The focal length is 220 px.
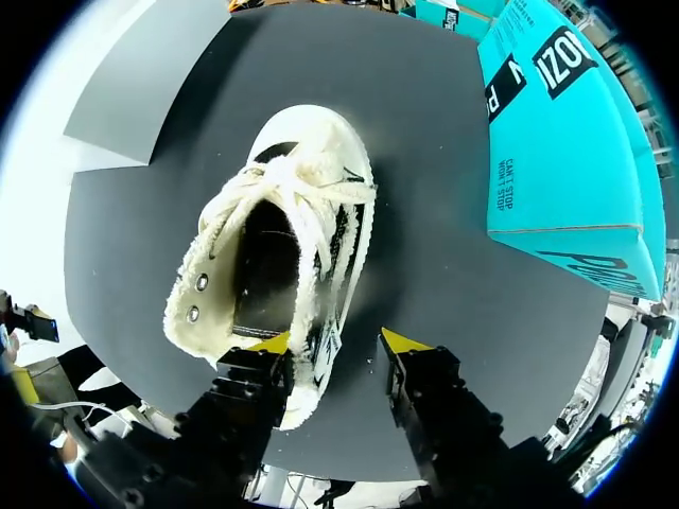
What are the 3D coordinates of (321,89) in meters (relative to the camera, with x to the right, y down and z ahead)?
(-0.019, -0.161, 0.177)

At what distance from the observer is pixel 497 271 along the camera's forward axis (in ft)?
0.59

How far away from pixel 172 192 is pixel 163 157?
0.05 meters

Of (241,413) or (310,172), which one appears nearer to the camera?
(241,413)

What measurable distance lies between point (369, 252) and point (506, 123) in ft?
0.61

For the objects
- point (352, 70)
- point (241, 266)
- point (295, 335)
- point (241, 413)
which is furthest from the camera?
point (352, 70)

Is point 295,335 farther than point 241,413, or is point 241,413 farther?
point 295,335

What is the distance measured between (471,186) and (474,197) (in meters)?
0.01

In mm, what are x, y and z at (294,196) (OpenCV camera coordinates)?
(-20, -25, 94)

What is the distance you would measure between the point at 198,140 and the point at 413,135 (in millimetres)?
218

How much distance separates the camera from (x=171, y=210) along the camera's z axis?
18.4 centimetres

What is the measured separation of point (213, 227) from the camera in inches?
3.67

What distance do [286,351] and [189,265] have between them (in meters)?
0.06

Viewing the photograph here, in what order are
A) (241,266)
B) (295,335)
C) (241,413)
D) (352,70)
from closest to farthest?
(241,413) < (295,335) < (241,266) < (352,70)

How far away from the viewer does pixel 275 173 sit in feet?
0.31

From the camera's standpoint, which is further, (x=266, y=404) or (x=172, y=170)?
(x=172, y=170)

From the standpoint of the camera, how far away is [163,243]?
186 millimetres

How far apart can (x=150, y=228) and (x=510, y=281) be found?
39.7 cm

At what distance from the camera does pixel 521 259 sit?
0.585 ft

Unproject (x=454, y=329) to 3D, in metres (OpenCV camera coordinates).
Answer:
(0.107, 0.072, 0.183)

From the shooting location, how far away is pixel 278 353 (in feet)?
0.26

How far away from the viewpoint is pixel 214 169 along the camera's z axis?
182 millimetres

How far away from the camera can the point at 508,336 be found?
182mm
